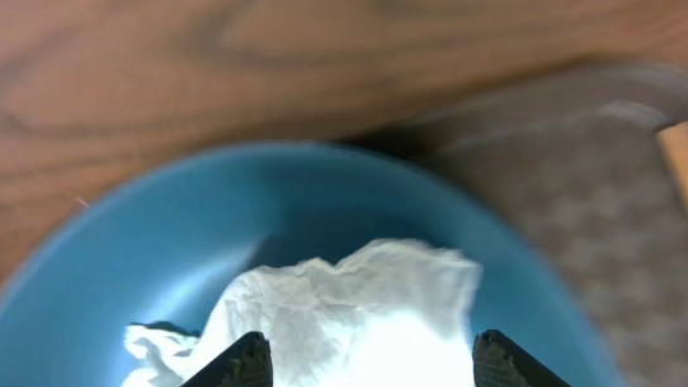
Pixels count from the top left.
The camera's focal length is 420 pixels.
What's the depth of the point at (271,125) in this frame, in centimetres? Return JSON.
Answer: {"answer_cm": 19.4}
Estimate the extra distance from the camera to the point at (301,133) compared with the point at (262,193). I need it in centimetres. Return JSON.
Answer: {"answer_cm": 4.0}
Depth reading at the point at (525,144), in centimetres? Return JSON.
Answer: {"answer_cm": 17.4}
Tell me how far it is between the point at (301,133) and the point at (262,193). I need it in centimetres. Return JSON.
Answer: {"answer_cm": 5.0}
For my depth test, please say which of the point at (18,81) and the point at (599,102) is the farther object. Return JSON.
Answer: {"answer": "point at (18,81)"}
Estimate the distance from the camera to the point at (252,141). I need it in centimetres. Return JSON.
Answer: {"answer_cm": 19.3}
